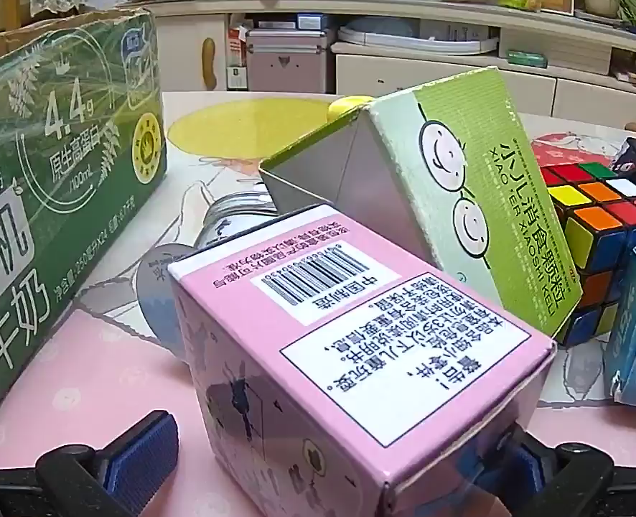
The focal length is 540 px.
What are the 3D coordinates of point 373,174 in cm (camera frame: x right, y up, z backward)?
(1.6, 2.4, -15.3)

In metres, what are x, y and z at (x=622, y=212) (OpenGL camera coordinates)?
(0.116, 0.019, -0.180)

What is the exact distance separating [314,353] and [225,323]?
1.9cm

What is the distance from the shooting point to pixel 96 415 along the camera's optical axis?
17.1 centimetres

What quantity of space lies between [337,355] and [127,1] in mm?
1650

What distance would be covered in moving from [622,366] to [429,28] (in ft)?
4.148

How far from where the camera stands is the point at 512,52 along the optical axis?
117.9cm

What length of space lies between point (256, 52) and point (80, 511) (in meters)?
1.343

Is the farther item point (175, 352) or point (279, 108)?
point (279, 108)

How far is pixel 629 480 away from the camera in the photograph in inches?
3.24

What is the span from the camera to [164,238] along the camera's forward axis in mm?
263

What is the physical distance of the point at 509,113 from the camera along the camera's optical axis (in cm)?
18.0

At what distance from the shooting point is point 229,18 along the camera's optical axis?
4.210ft

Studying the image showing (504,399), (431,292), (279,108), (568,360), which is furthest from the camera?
(279,108)

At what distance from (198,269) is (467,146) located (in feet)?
0.310

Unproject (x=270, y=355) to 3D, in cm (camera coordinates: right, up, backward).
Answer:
(-0.8, -1.7, -9.4)

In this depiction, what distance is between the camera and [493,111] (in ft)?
0.571

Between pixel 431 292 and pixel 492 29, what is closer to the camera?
pixel 431 292

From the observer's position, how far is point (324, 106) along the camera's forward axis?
0.428 meters

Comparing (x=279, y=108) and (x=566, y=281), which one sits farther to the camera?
(x=279, y=108)

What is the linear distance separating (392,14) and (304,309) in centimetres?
127.3

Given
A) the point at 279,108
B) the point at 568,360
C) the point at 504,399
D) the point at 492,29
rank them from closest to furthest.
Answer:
the point at 504,399, the point at 568,360, the point at 279,108, the point at 492,29

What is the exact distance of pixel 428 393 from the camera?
0.281 feet
